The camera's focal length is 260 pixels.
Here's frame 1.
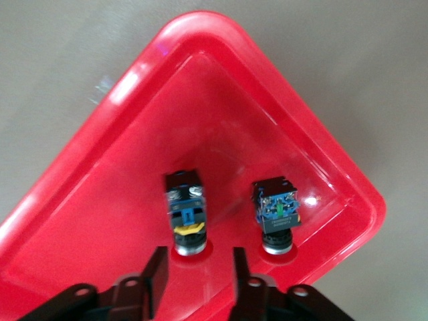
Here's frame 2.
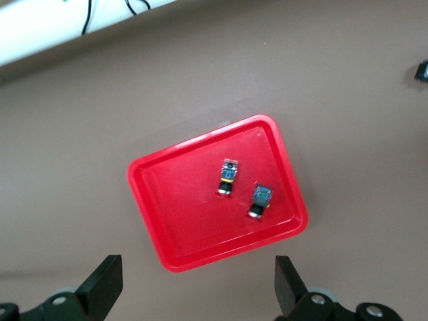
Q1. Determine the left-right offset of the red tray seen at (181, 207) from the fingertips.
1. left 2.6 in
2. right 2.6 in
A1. 1

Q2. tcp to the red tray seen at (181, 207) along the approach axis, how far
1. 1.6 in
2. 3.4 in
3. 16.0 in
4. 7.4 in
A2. 3

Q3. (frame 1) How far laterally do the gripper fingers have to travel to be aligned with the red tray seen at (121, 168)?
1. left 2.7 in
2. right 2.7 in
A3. 1

